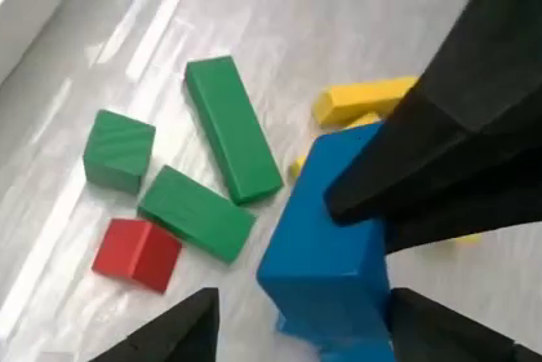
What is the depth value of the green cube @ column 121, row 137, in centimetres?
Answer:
20.9
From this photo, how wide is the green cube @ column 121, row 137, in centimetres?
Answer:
3.1
